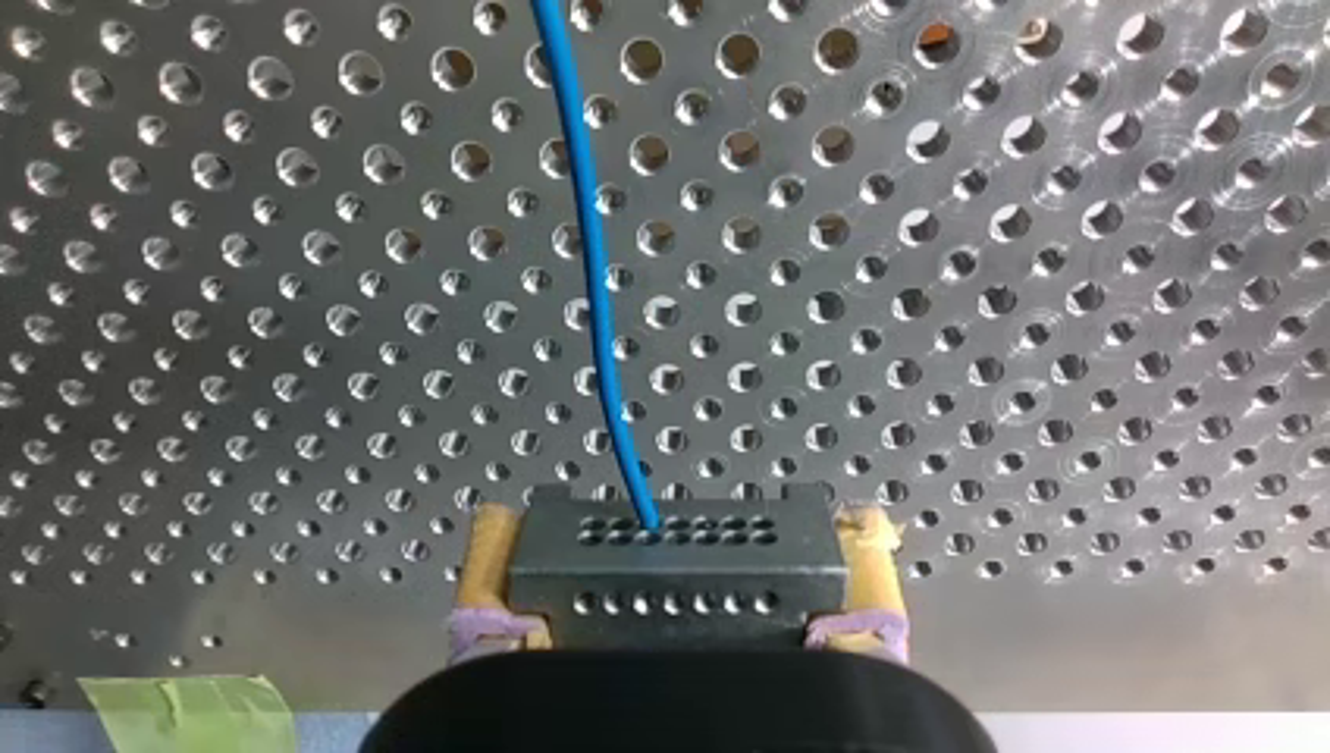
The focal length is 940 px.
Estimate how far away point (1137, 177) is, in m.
0.20
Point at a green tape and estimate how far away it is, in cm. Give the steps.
Position in the image: (202, 713)
Edges: (101, 715), (290, 715)
Size in the image = 290 - 101 = 189 px
Actual size: about 6.8 cm
Depth = focal length * actual size / size in the image = 940 * 6.8 / 189 = 33.8 cm
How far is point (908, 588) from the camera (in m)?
0.28
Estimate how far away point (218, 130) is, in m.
0.21
